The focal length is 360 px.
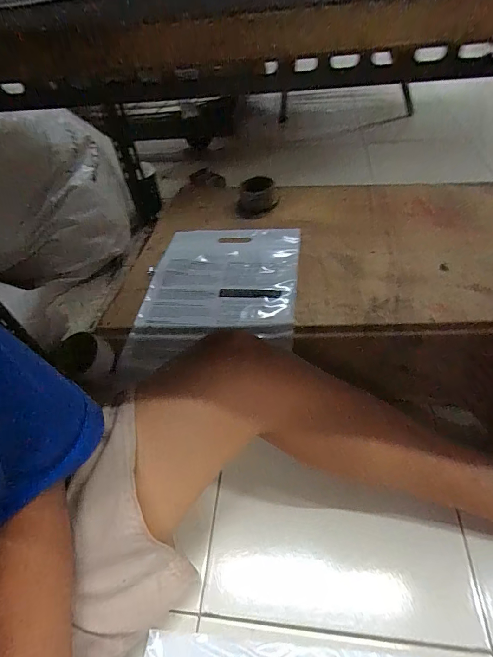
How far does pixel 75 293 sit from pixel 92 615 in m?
0.596

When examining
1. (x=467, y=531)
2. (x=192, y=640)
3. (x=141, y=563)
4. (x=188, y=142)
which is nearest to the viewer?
(x=141, y=563)

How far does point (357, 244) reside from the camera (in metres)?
0.759

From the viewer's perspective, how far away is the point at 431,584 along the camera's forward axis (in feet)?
1.303

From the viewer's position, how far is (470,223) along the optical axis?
0.774 m

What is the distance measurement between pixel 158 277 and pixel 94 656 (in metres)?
0.577

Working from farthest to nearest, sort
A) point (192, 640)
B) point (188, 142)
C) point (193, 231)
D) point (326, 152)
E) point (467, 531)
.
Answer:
point (326, 152) > point (188, 142) > point (193, 231) > point (467, 531) > point (192, 640)

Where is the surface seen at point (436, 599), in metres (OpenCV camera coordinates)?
(0.205, 0.293, 0.388)

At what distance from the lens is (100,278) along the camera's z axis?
79.2 cm

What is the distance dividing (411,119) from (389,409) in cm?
134.8

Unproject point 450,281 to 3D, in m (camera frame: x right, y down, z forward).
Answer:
(0.372, -0.085, 0.654)

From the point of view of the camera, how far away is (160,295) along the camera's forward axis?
71.1 centimetres

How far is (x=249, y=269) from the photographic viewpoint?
0.743 metres

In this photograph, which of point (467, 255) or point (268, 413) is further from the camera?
point (467, 255)

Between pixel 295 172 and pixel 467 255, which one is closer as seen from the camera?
pixel 467 255

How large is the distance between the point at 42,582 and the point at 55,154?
67.8 cm

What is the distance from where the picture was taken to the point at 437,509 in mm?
421

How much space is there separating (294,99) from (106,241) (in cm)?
99.6

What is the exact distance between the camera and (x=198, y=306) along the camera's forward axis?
0.687 metres

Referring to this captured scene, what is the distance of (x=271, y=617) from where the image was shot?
1.281 ft

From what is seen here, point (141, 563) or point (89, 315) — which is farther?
point (89, 315)

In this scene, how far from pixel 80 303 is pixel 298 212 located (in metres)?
0.535

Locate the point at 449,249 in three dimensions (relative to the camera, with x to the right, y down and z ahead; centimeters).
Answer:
(40.9, -15.9, 72.1)
